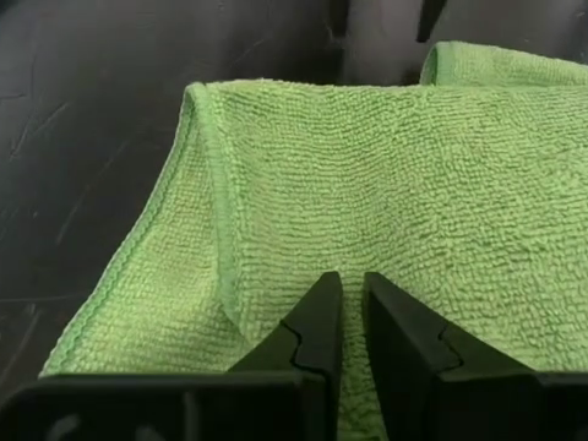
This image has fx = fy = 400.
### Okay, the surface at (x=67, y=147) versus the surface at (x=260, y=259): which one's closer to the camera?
the surface at (x=260, y=259)

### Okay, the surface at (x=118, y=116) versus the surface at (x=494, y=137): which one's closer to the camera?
the surface at (x=494, y=137)

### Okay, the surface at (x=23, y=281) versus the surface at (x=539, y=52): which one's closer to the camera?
the surface at (x=23, y=281)

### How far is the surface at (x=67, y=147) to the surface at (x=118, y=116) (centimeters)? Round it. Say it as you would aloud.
two centimetres

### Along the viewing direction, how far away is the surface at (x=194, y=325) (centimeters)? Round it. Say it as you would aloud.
eleven centimetres

